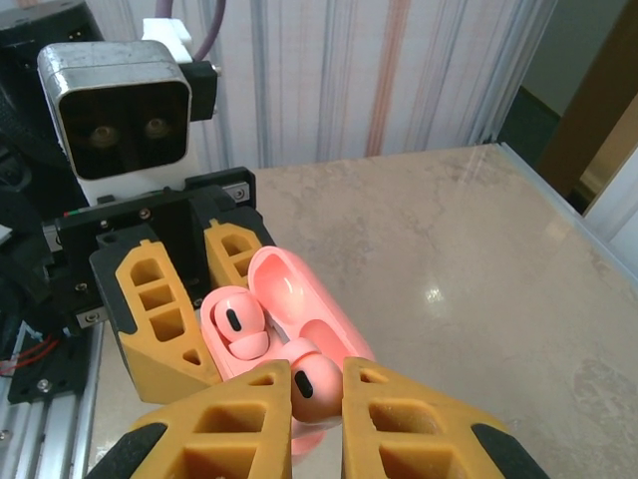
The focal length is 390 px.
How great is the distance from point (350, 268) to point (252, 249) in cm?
39.3

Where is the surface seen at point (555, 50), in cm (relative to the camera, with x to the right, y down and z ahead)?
(155.4, -124.2, 254.8)

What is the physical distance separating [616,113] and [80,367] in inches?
68.63

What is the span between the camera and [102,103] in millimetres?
120

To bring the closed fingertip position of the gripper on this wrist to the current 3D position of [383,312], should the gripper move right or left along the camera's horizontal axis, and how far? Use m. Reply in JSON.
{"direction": "right", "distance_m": 0.079}

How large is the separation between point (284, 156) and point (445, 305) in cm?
42.6

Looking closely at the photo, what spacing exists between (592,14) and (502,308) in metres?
2.648

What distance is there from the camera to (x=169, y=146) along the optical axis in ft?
0.489

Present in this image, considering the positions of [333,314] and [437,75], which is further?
[437,75]

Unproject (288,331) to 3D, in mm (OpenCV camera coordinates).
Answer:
(-10, 29, 123)

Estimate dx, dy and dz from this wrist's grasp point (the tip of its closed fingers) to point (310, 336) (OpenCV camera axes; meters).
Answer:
(-0.004, -0.005, 0.027)

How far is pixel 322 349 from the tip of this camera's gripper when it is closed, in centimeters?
2.5

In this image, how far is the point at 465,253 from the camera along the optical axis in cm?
57.8

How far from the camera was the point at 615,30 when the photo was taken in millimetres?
1414

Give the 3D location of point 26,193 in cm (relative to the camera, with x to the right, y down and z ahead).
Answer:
(-18.0, -2.8, 23.6)

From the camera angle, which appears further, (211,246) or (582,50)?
(582,50)

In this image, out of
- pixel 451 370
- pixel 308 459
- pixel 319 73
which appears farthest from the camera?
pixel 319 73

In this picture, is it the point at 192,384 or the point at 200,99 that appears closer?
the point at 192,384

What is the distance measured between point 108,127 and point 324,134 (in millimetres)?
652

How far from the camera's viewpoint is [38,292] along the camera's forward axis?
37.0cm

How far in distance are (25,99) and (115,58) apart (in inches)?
3.72

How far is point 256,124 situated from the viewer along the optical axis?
70.1cm

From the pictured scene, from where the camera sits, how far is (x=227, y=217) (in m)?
0.170

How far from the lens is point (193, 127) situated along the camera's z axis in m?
0.674

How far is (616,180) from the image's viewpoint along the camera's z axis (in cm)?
66.0

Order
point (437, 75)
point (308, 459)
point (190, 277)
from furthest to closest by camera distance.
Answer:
1. point (437, 75)
2. point (308, 459)
3. point (190, 277)

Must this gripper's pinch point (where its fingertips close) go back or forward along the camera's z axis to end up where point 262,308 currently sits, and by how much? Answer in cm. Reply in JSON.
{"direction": "forward", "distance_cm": 3.8}
